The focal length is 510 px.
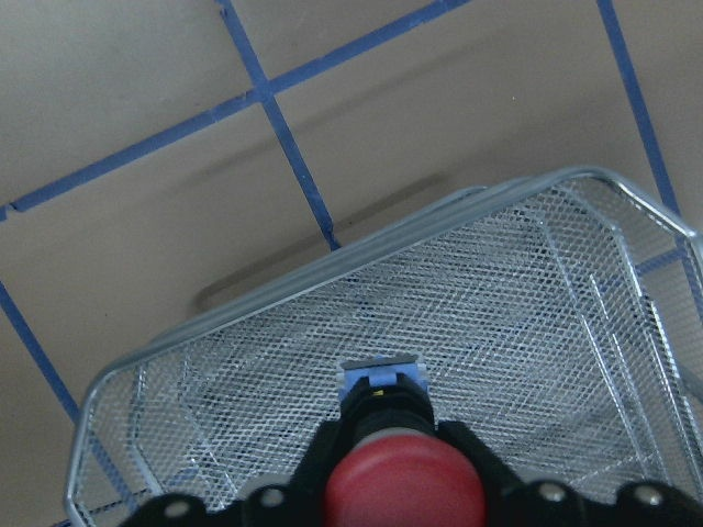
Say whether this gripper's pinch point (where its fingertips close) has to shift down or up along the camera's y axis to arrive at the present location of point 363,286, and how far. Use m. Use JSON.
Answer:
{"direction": "up", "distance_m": 0.041}

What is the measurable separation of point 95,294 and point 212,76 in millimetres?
181

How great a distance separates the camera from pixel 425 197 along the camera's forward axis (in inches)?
14.62

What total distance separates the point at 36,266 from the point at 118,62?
0.519 feet

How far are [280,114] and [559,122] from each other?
198mm

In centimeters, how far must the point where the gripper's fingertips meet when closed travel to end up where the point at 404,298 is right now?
21.8

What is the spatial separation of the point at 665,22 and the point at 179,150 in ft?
1.153

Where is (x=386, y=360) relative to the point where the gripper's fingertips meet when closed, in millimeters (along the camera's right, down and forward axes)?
(0, -23, 25)

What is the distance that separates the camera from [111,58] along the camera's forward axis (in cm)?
34.6

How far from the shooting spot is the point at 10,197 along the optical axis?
1.185ft

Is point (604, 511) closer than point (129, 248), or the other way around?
point (604, 511)

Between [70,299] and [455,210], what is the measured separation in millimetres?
299

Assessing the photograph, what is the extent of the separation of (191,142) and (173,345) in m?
0.184

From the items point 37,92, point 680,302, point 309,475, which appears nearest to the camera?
point 309,475

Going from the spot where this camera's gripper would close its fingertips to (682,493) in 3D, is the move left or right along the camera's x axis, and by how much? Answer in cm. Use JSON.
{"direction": "right", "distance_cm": 5.6}

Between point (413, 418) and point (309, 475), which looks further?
point (413, 418)

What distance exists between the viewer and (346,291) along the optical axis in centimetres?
37.2

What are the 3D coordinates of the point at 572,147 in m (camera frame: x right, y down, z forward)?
(0.158, -0.084, 0.368)

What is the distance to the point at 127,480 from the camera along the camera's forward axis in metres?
0.408

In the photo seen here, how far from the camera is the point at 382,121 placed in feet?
1.181

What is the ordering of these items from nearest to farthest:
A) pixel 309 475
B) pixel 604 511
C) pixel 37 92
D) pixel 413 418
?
pixel 604 511, pixel 309 475, pixel 413 418, pixel 37 92

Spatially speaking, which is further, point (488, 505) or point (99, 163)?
point (99, 163)

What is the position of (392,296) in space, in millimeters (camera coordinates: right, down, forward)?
(28, 24, 374)

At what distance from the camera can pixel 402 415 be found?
151 mm

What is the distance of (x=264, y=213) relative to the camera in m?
0.370

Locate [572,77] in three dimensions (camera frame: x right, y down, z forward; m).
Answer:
(0.154, -0.131, 0.359)

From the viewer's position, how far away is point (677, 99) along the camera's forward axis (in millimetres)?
364
